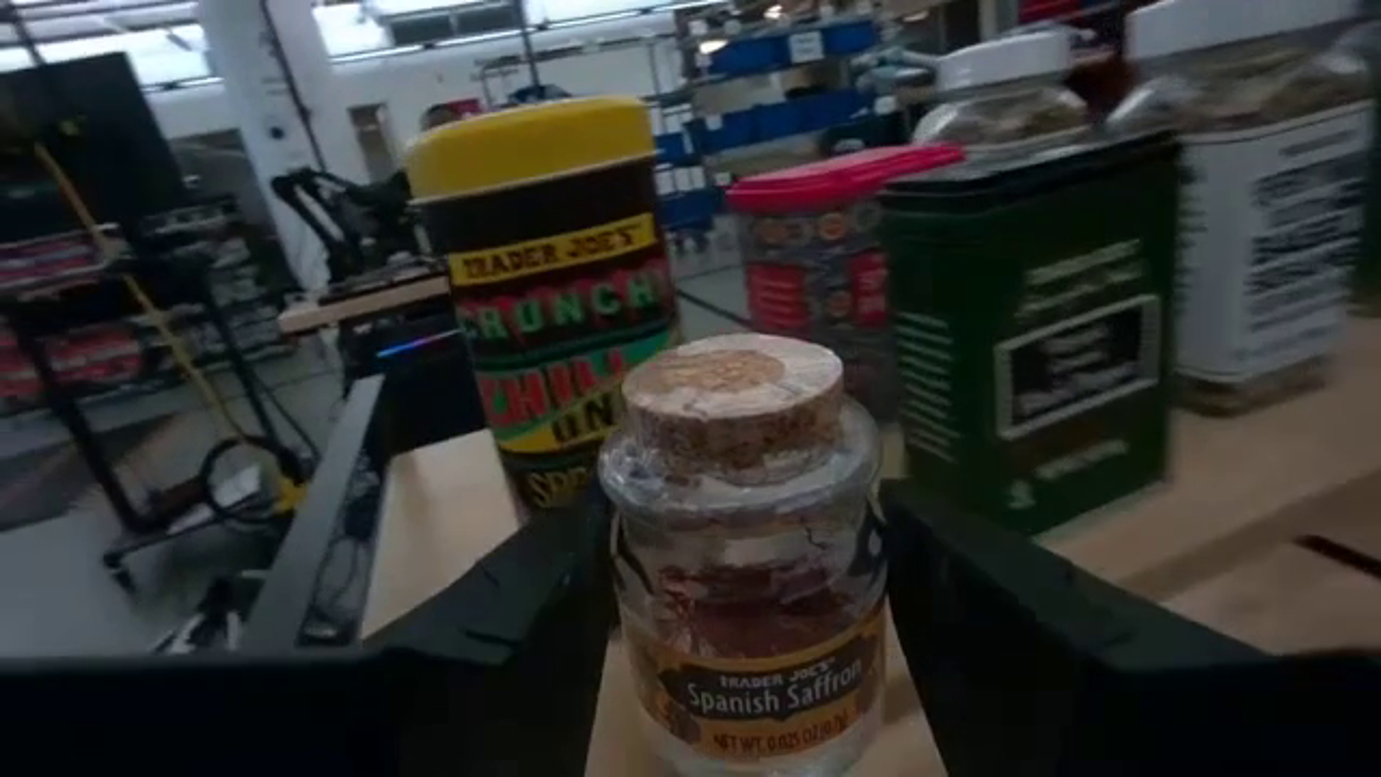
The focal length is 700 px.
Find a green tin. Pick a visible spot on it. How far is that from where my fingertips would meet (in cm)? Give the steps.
Where the fingertips would meet: pixel (760, 517), depth ≈ 11.0 cm
Green tin: pixel (1028, 240), depth ≈ 13.7 cm
Forward = object depth − fingertip depth = 13.7 − 11.0 = 2.7 cm
Right of the fingertips ≈ 5.5 cm
Down from the fingertips ≈ -5.0 cm
Total distance = √(forward² + right² + down²) = √(2.7² + 5.5² + (-5.0)²) = 7.9 cm
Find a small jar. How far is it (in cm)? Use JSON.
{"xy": [1008, 115], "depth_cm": 24.5}
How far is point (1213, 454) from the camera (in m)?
0.184
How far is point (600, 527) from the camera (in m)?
0.089
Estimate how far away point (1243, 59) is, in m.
0.164
